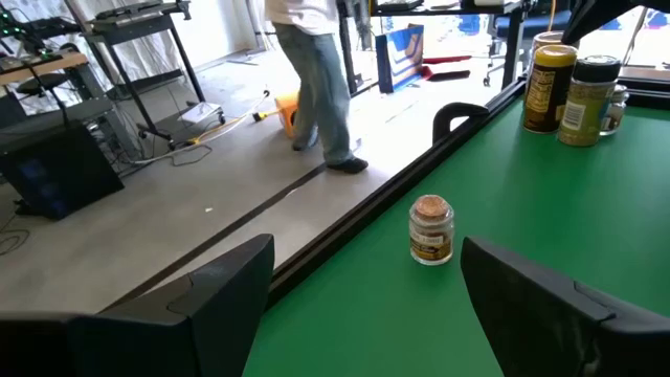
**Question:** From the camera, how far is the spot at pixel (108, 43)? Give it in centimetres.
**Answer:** 221.4

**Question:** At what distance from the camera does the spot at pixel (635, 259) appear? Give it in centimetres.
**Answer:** 29.3

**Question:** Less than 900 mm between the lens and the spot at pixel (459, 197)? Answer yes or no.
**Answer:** Yes.

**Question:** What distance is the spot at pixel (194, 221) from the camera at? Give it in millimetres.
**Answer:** 1827

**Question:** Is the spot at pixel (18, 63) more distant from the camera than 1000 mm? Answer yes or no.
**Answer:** Yes.

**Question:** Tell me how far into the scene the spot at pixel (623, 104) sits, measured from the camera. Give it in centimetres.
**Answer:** 43.1

